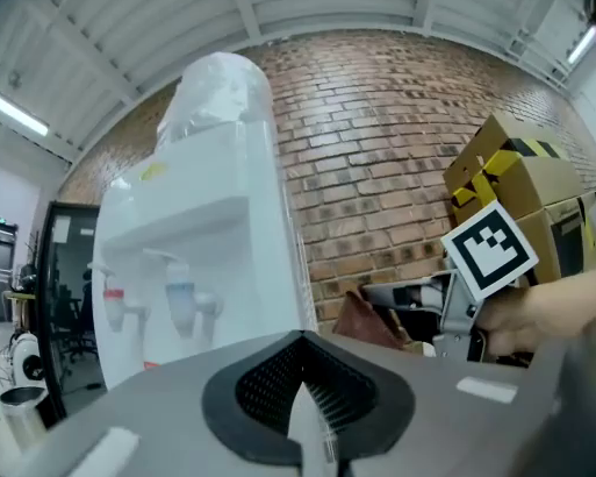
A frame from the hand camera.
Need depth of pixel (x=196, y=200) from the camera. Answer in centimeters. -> around 15.5 centimeters
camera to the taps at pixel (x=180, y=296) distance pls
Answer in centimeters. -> around 12.0 centimeters
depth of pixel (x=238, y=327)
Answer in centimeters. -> around 15.5 centimeters
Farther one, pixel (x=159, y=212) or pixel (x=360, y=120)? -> pixel (x=360, y=120)
